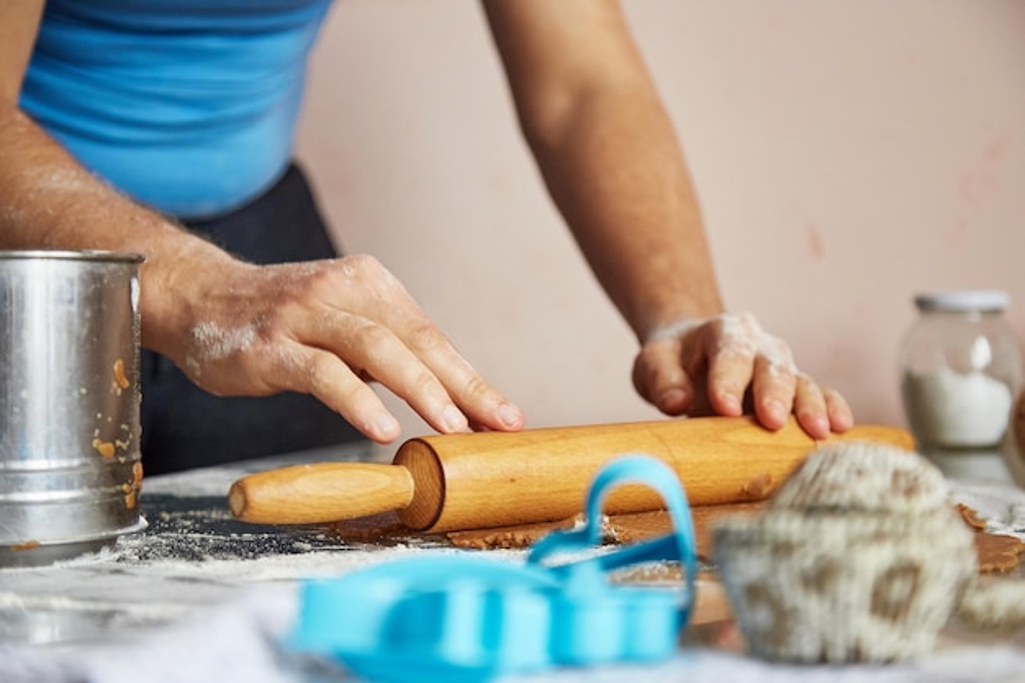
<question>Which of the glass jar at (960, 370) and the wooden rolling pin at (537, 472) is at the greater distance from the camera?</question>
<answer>glass jar</answer>
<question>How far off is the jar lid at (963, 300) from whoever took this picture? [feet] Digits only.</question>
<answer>4.7</answer>
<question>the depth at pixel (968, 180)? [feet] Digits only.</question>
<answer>5.7</answer>
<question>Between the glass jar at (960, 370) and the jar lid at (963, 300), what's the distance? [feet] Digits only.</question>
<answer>0.2</answer>
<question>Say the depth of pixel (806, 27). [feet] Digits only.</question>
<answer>5.7</answer>
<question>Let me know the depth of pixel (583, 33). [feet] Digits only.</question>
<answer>4.6</answer>
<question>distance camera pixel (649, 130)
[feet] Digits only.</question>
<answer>4.4</answer>
